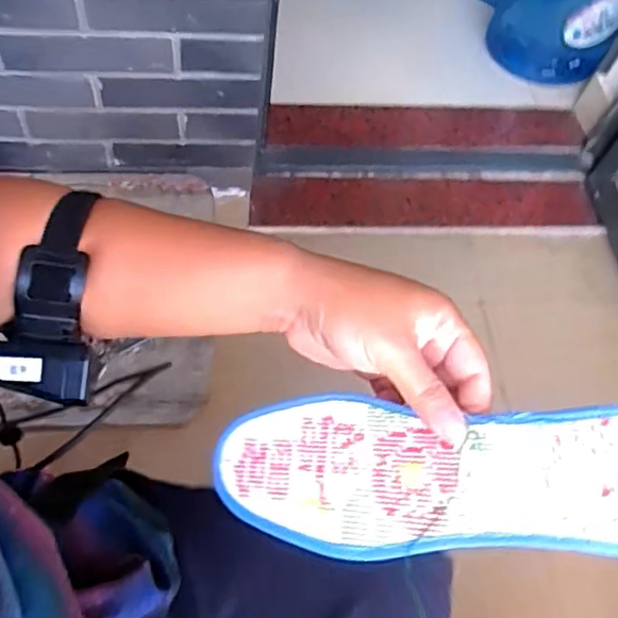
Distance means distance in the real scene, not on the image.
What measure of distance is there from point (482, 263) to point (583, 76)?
577 millimetres

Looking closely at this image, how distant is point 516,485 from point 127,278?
0.225 metres

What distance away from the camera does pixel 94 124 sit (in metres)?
0.905

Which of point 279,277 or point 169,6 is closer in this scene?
point 279,277

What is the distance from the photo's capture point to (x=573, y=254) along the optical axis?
1.230 metres

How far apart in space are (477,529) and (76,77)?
0.777 m

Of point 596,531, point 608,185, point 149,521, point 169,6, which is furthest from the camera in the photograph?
point 608,185

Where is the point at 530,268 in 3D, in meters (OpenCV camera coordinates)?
(0.424, -0.084, 1.224)

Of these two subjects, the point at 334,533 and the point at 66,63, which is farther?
the point at 66,63

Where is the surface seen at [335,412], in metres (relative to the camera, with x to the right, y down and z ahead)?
(0.014, 0.056, 0.358)

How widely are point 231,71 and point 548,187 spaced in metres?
0.790

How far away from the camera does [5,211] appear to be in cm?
35.5

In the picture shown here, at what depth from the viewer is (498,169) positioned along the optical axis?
131.0 centimetres

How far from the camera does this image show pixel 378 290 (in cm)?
34.3

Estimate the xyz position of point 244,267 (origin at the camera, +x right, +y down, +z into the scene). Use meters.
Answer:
(-0.037, -0.025, 0.349)

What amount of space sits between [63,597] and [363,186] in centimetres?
107.8

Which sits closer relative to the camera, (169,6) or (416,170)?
(169,6)

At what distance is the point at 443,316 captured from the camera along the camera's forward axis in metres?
0.344

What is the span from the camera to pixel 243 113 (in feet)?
2.992

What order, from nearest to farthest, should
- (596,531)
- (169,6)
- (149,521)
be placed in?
1. (596,531)
2. (149,521)
3. (169,6)

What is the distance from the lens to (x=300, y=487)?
34.7cm

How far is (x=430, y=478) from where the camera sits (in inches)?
12.76

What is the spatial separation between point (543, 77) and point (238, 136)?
0.843 meters
